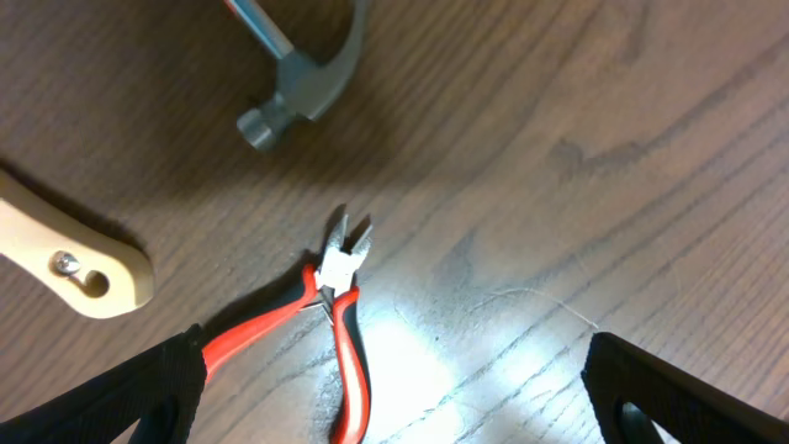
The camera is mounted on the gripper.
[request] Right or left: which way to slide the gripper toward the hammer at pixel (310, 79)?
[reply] left
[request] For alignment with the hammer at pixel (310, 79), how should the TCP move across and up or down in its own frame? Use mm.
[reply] left 29, up 58
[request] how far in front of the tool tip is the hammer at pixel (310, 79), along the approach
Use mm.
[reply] 79
